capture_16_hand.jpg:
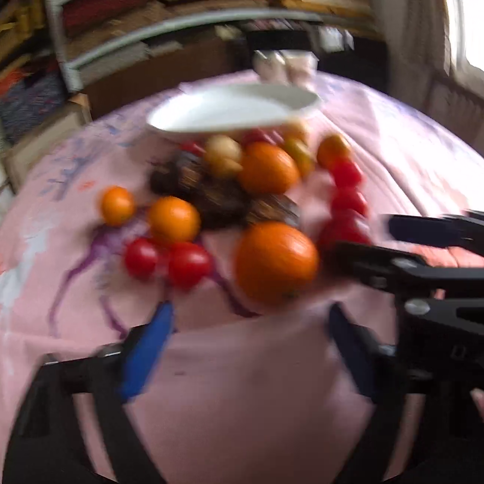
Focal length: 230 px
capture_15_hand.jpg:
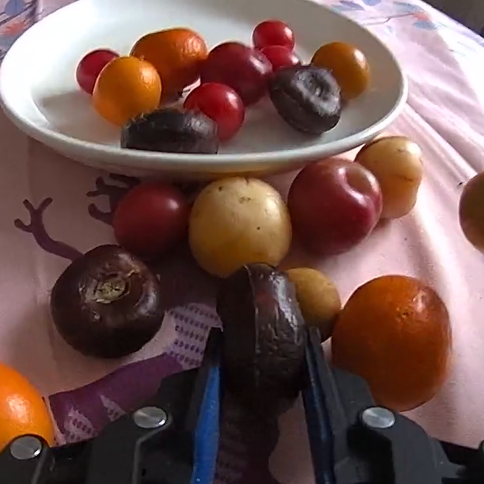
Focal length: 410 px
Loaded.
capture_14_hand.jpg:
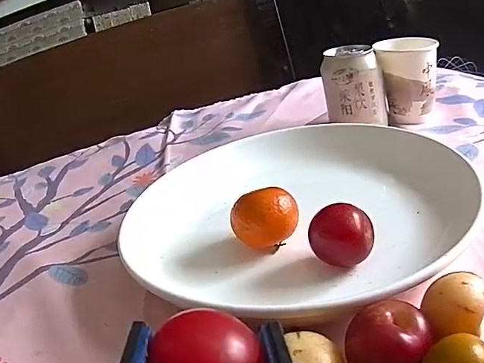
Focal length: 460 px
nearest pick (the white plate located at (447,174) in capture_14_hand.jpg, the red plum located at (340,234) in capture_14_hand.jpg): red plum
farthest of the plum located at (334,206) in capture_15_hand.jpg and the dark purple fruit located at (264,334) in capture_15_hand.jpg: plum
